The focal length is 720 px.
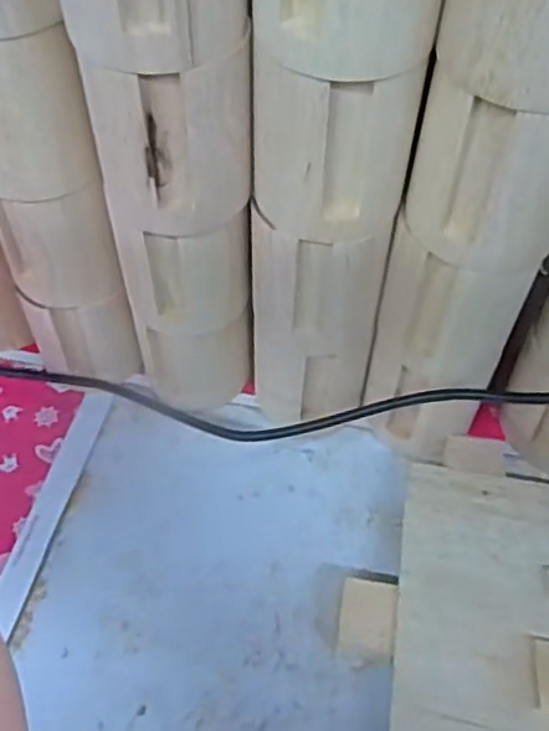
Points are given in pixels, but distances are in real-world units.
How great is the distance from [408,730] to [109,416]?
0.28 metres

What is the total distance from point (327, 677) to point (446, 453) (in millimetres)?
157

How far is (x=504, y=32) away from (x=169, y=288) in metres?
0.24

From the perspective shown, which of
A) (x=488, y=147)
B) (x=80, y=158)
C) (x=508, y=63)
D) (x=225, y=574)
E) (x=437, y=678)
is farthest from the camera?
(x=225, y=574)

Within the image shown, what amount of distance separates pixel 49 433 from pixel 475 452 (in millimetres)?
295

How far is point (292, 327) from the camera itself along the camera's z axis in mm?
425

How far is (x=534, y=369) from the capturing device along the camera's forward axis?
45.0 cm

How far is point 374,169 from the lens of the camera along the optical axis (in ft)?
1.08

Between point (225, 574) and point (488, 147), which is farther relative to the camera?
point (225, 574)

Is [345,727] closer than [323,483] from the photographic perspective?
Yes

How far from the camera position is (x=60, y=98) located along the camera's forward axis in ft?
1.08

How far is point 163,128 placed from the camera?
316 millimetres

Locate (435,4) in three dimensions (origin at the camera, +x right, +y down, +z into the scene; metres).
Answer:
(0.065, -0.146, 0.268)

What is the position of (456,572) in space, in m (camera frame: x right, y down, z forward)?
(0.106, 0.116, 0.442)

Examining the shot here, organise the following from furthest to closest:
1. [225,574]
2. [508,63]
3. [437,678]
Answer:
[225,574], [437,678], [508,63]

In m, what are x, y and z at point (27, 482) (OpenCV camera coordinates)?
(-0.166, 0.074, 0.503)

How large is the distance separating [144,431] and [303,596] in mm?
159

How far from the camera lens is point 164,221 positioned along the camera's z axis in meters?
0.36

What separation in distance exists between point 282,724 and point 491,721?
0.11 m

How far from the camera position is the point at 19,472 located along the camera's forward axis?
19.94 inches

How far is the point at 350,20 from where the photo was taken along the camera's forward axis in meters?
0.26

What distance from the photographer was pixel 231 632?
45.6cm

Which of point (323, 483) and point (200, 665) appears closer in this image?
point (200, 665)
